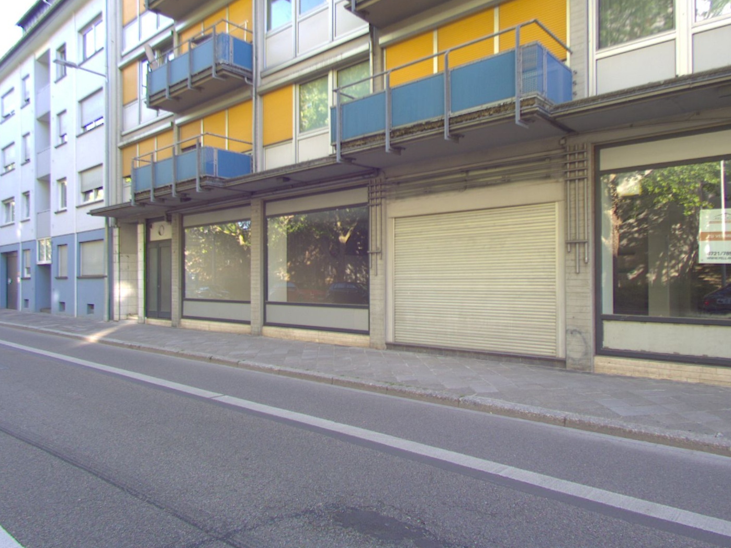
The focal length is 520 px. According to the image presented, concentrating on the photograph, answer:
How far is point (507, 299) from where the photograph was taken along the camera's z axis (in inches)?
347

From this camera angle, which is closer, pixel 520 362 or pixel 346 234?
pixel 520 362

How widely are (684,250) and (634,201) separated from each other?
2.73m

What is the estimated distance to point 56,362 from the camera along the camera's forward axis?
1027 centimetres

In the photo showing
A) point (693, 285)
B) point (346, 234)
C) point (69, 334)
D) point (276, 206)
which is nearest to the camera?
point (276, 206)

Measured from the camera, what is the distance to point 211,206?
1446cm

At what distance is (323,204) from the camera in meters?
11.7

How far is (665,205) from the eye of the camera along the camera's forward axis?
11.8 m

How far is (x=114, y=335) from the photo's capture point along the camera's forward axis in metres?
14.7

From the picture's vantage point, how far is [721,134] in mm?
6863

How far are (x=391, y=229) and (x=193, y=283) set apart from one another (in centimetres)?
816

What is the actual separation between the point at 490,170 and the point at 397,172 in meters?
1.93

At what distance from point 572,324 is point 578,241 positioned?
4.10 feet

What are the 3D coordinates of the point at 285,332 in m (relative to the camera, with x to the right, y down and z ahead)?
(-1.92, 1.36, 12.51)

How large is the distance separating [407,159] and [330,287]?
37.6 feet

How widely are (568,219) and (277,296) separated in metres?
7.71

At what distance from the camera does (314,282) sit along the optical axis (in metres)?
19.9

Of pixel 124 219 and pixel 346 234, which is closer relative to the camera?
pixel 124 219

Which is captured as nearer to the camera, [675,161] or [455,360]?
[675,161]

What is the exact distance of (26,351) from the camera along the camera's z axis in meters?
12.1

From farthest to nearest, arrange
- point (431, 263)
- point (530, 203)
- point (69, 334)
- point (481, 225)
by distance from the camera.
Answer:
point (69, 334)
point (431, 263)
point (481, 225)
point (530, 203)

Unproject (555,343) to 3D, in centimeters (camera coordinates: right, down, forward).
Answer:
(299, 107, 825)

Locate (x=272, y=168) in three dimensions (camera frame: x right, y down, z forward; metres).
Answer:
(-2.29, -2.56, 12.92)
